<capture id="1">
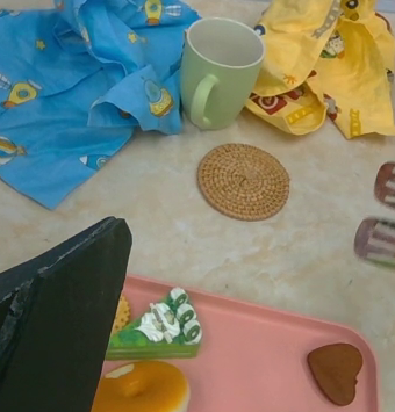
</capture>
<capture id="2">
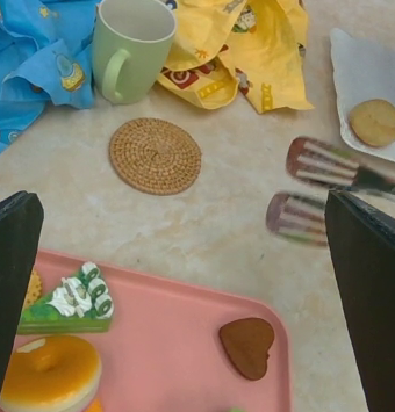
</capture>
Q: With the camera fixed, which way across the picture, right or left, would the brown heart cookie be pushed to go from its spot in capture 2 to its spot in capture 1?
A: right
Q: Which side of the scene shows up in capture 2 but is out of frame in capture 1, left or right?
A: right
